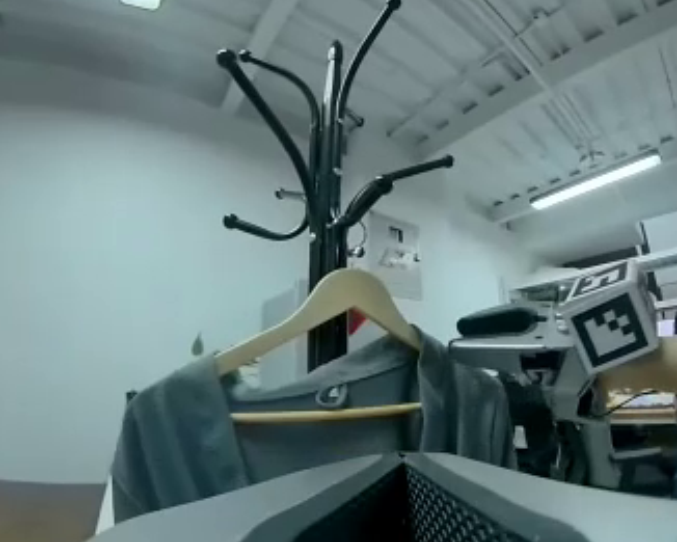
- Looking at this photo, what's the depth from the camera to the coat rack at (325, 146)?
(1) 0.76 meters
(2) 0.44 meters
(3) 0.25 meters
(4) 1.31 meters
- 2
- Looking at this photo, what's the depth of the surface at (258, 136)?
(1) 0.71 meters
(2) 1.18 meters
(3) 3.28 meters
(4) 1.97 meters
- 4
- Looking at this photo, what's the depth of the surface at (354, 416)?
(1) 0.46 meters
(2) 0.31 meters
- 2
